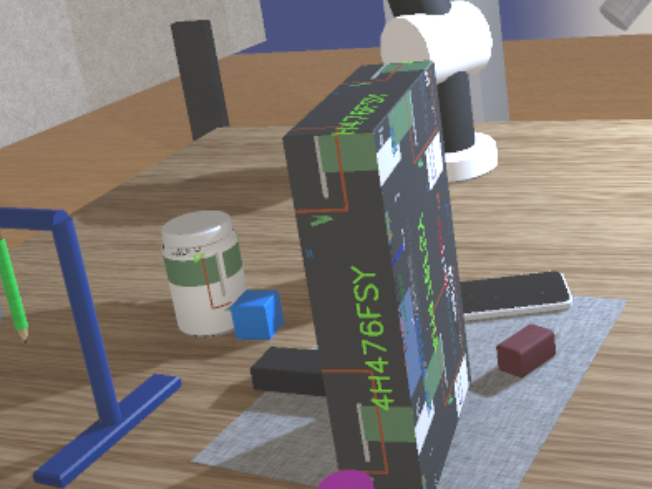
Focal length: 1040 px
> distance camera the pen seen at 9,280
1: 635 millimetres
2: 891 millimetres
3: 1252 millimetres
2
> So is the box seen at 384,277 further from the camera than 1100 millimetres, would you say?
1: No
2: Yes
1
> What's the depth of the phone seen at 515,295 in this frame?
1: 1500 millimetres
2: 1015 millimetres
2
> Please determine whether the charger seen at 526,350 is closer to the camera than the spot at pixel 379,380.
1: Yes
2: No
2
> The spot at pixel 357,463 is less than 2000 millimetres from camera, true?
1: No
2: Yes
2
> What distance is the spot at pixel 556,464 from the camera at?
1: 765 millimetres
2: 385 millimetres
1
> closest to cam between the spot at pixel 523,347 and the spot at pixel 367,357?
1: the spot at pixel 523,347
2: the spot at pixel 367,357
2
